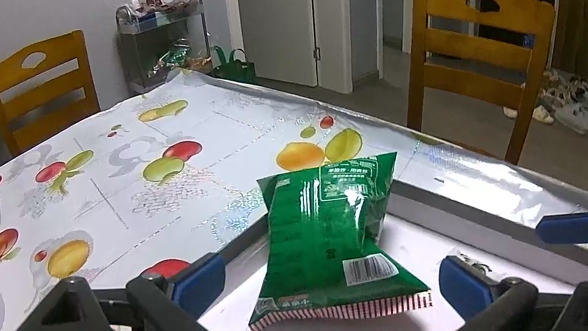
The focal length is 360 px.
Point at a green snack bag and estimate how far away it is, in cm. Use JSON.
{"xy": [339, 235], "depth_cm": 20.6}
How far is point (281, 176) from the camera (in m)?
0.251
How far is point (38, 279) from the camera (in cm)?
25.6
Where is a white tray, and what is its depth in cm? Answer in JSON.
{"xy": [550, 258], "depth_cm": 23.0}
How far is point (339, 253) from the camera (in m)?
0.202
